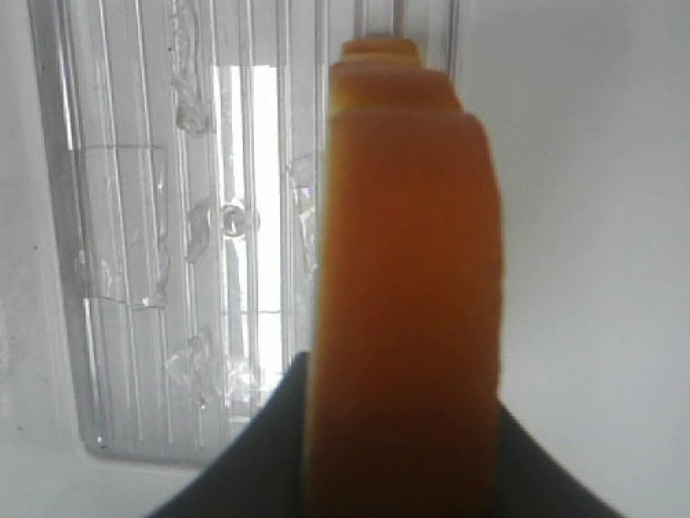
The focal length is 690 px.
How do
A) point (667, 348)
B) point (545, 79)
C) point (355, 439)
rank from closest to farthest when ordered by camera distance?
point (355, 439)
point (545, 79)
point (667, 348)

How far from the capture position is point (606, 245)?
201 mm

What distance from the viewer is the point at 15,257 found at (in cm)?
23.4

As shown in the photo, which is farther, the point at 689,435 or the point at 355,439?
the point at 689,435

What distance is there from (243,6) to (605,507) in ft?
0.543

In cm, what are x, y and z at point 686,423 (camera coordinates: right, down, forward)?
(10.7, 5.2, 21.7)

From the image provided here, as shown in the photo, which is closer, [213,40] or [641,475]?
[213,40]

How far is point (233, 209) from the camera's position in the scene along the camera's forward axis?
217 millimetres

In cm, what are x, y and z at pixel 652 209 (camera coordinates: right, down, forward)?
(8.9, -1.4, 19.5)

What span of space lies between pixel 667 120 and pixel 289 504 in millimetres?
160

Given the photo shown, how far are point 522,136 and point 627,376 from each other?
0.273 feet

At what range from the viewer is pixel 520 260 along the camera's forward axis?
0.207 metres

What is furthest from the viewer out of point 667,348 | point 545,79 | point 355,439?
point 667,348

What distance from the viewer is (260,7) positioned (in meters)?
0.195

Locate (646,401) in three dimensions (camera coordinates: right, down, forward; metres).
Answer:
(0.095, 0.045, 0.216)

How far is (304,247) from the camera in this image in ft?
0.713

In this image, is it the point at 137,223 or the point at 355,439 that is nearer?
the point at 355,439

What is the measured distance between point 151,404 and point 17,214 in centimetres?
7.6

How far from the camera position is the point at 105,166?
218 millimetres

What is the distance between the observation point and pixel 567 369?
8.52 inches

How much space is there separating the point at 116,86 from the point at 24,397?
11.7 cm

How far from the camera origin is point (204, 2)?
0.646 ft

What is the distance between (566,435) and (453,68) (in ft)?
0.403
